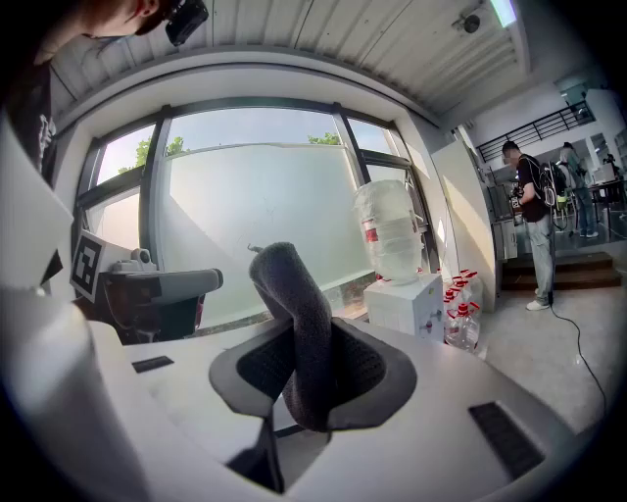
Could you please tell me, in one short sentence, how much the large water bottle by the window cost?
I'm sorry, but I can't tell its price from the photo.
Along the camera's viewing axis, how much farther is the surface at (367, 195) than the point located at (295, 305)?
Roughly 522 millimeters.
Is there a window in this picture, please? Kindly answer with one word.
Yes
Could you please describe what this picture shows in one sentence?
A fisheye view of a bright indoor space shows a dark, fuzzy, tube-like object held in a black gripper, with a large window, a water dispenser bottle and people in the background.
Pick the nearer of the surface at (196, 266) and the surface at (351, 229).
The surface at (196, 266).
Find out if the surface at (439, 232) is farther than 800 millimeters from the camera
Yes.
